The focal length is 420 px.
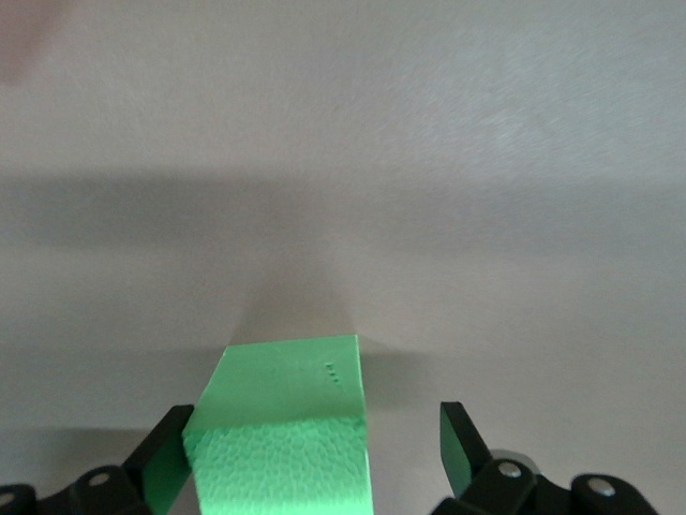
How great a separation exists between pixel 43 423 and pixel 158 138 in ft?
0.486

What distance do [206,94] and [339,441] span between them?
0.137m

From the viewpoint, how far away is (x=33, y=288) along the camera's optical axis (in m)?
0.181

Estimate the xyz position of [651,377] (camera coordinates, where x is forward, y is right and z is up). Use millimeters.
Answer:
(200, 149, -57)

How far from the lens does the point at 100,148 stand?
0.168 metres

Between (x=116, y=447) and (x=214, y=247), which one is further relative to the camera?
(x=116, y=447)

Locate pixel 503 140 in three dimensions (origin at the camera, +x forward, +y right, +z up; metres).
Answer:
(0.171, 0.065, 0.049)

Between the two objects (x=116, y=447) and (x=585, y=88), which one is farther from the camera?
(x=116, y=447)

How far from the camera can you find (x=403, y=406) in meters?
0.200

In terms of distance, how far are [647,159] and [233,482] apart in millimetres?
203

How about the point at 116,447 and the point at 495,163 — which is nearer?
the point at 495,163

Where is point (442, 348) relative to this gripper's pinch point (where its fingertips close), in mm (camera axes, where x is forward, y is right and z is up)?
(29, 56, 18)

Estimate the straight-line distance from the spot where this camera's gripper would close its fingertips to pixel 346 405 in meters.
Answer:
0.039

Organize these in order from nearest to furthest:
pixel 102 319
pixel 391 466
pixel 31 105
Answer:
pixel 31 105 → pixel 102 319 → pixel 391 466

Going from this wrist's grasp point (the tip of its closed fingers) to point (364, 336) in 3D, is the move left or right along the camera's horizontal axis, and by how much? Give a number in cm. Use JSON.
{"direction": "right", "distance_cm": 2.0}

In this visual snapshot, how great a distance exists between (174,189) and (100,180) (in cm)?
3.1

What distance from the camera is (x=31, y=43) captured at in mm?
158

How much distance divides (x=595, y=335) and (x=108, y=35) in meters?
0.244

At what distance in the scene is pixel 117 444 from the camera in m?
0.201

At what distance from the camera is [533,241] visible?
182 millimetres

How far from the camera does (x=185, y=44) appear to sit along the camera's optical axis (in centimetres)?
16.0

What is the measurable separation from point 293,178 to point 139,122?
65mm

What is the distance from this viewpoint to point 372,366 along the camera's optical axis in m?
0.195

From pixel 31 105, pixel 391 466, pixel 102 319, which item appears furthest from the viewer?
pixel 391 466

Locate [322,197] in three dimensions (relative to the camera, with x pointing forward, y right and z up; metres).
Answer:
(0.175, -0.010, 0.026)

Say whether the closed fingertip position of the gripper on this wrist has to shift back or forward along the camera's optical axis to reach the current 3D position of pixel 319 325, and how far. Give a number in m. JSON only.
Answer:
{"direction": "forward", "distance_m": 0.025}

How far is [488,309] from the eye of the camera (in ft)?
0.621
